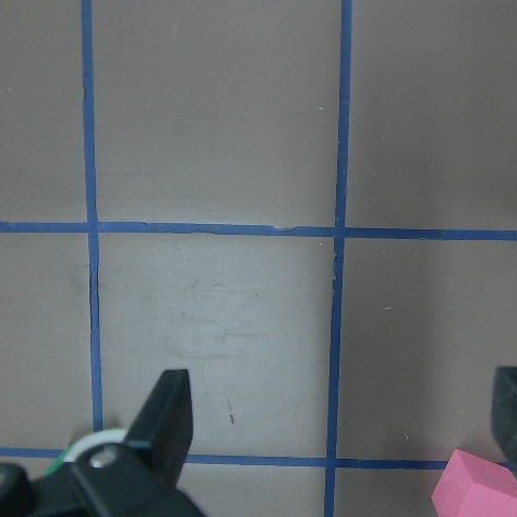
How far should the end effector advance along its axis to be level with the pink cube seen at (476, 487)? (Unit: centimeters) No need to be exact. Just the number.
Answer:
25
what in-plane offset gets the end effector aligned with the pink cube seen at (476, 487) in the wrist cam view
(Unit: centimeters) No need to be exact.
Answer:
14 to the right, 22 down
